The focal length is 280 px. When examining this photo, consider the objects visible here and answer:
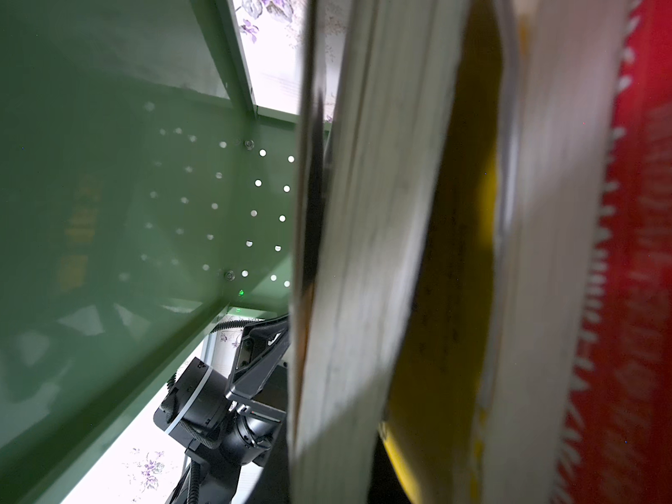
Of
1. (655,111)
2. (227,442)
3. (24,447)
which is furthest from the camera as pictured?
(227,442)

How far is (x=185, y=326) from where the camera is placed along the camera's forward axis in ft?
0.66

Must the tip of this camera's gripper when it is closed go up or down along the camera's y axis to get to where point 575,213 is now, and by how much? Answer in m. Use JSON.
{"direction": "up", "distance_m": 0.057}

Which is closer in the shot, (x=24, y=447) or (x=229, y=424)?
(x=24, y=447)

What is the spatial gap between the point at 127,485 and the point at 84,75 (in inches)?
36.45

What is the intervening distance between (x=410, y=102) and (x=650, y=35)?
4.6 centimetres

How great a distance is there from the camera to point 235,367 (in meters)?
0.25

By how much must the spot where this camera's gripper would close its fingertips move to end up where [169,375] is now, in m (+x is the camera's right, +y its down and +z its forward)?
(-0.085, 0.013, 0.055)

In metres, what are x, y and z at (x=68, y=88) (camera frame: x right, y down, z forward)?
(-0.069, -0.040, 0.070)

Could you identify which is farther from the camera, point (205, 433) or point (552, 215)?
point (205, 433)

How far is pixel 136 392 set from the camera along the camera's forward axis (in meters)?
0.12

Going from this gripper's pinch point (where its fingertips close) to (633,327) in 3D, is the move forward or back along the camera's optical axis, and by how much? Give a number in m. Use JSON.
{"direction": "back", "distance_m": 0.042}

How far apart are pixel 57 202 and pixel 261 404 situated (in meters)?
0.22

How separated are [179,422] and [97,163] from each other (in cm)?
31.2

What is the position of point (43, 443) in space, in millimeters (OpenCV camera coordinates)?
(-94, 57, 86)

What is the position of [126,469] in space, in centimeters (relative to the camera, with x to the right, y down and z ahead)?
(-51.1, 49.4, 66.7)

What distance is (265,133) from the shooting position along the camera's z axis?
0.29m

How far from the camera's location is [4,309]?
0.220 ft

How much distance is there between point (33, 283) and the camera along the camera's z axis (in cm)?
7.3

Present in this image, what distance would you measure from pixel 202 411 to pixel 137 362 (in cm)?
20.2

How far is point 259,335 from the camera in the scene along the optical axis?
10.85 inches

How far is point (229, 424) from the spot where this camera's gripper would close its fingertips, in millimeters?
279

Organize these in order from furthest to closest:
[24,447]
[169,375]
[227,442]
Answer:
1. [227,442]
2. [169,375]
3. [24,447]

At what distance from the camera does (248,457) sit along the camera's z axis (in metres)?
0.30

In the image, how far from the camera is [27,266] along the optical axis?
7.0cm

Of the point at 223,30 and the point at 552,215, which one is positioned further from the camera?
the point at 223,30

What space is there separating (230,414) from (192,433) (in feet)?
0.14
